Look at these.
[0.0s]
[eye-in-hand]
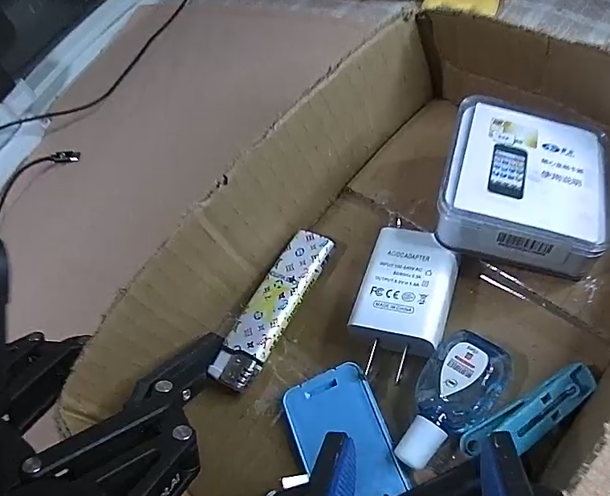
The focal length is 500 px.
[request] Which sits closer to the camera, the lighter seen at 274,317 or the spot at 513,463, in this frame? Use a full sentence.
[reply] In the comparison between the lighter seen at 274,317 and the spot at 513,463, the closer to the camera is the spot at 513,463.
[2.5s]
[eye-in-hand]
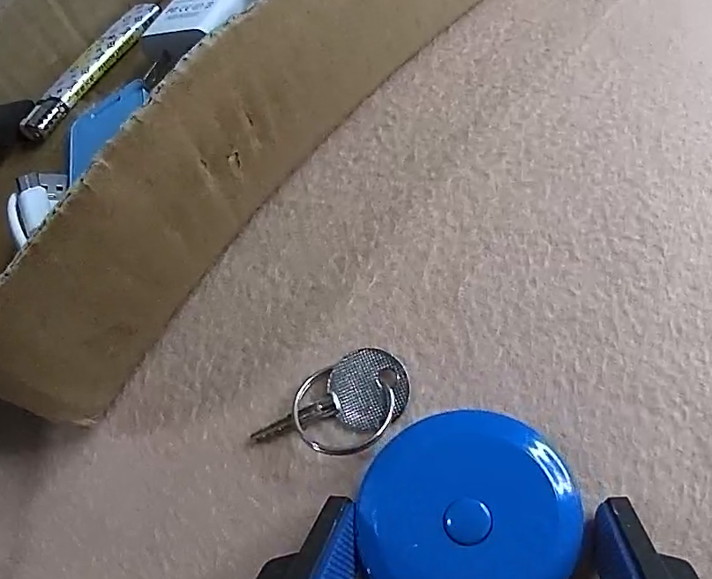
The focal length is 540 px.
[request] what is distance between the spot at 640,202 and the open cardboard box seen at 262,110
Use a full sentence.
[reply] The segment joining the spot at 640,202 and the open cardboard box seen at 262,110 has a length of 10.8 cm.
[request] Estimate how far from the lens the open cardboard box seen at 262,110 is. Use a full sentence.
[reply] Relative to the camera, the open cardboard box seen at 262,110 sits at a depth of 13.6 cm.
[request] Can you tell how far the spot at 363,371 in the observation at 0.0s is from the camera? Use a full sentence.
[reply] The scene depth at the spot at 363,371 in the observation at 0.0s is 20.2 cm.
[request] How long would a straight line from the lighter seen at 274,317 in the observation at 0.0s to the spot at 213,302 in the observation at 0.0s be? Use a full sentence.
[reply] The lighter seen at 274,317 in the observation at 0.0s and the spot at 213,302 in the observation at 0.0s are 3.4 cm apart.
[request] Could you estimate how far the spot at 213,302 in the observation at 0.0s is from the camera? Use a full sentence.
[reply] The camera sees the spot at 213,302 in the observation at 0.0s at a depth of 23.3 cm.
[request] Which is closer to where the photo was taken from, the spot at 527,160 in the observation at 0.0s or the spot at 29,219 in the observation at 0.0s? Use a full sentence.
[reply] Of the spot at 527,160 in the observation at 0.0s and the spot at 29,219 in the observation at 0.0s, the shallower in depth is the spot at 527,160 in the observation at 0.0s.
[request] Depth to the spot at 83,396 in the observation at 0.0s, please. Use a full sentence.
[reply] From the look of it, the spot at 83,396 in the observation at 0.0s is 19.5 cm from the camera.
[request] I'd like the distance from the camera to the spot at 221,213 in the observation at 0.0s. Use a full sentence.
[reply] Along the camera's viewing axis, the spot at 221,213 in the observation at 0.0s is 21.6 cm out.
